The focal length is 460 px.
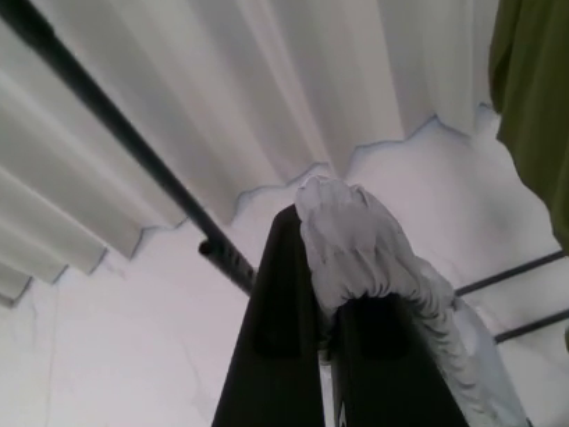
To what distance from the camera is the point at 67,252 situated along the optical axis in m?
1.52

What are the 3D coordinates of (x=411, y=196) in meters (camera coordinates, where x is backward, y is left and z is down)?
(-1.385, -0.381, -0.049)

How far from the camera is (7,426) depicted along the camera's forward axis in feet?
4.60

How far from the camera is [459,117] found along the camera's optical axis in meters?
1.40

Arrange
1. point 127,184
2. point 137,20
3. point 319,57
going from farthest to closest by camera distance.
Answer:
point 127,184
point 319,57
point 137,20

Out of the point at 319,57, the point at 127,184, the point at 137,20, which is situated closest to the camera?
the point at 137,20

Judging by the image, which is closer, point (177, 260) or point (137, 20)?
point (137, 20)

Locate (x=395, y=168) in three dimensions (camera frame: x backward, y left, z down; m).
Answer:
(-1.451, -0.350, -0.140)

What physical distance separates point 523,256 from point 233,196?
88.8 centimetres

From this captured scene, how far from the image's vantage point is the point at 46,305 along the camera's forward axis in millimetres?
1599

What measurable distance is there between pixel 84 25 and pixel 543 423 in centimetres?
132.9

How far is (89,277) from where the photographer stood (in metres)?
1.61

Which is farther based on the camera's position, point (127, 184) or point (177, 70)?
point (127, 184)

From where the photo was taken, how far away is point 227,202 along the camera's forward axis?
1.52 m

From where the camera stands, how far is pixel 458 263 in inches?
48.55

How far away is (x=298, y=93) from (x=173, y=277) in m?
0.73

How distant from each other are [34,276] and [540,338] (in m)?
1.59

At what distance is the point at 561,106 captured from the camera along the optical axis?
0.56m

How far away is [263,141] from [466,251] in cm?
65.9

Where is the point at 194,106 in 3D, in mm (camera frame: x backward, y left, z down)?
(-1258, 253, -296)

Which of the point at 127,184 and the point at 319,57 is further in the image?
the point at 127,184

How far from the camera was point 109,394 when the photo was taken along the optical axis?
4.453ft

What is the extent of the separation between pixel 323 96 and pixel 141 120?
19.71 inches
